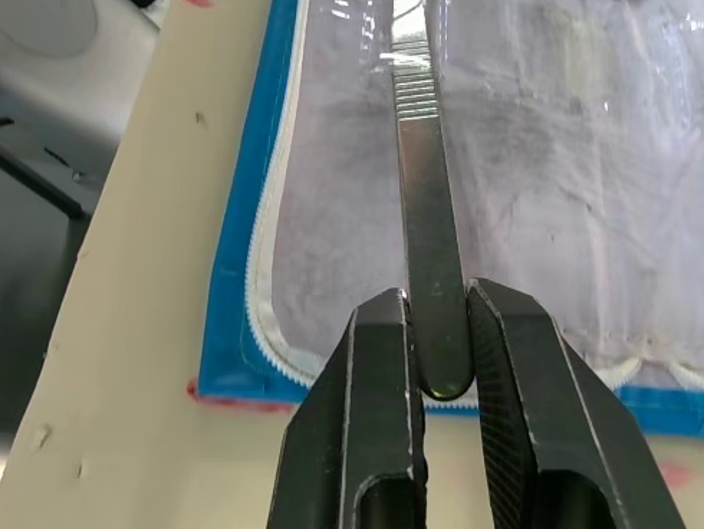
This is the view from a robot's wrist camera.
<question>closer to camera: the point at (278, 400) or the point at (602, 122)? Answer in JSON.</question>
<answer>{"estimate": "point at (278, 400)"}</answer>
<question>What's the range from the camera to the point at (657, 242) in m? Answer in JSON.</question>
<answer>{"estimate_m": 0.13}</answer>
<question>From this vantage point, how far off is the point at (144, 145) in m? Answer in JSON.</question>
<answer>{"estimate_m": 0.13}</answer>
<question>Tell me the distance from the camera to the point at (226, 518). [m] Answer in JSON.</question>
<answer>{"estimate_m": 0.11}</answer>
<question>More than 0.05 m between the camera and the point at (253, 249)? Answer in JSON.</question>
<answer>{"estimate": true}</answer>
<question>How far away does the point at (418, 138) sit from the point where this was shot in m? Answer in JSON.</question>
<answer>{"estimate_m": 0.12}</answer>
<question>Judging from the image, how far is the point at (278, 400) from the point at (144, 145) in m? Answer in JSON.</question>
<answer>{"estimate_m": 0.07}</answer>
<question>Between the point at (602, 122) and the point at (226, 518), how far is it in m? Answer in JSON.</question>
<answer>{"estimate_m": 0.12}</answer>
